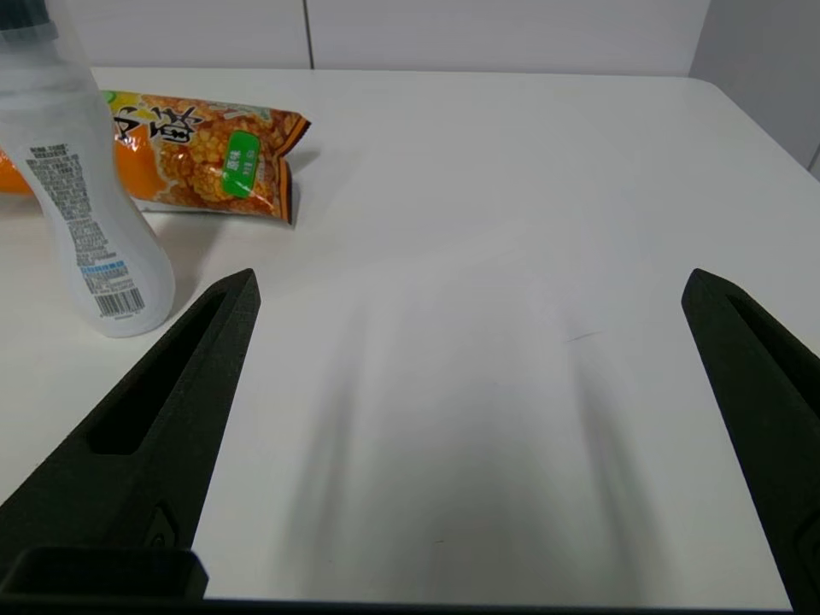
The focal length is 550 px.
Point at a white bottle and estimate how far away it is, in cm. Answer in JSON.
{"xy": [84, 205], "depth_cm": 23.6}
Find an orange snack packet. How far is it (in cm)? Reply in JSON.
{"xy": [203, 157], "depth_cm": 33.8}
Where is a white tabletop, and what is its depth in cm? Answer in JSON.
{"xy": [519, 197], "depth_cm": 39.5}
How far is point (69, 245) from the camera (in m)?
0.249
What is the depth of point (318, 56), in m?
0.577
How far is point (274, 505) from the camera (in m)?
0.228
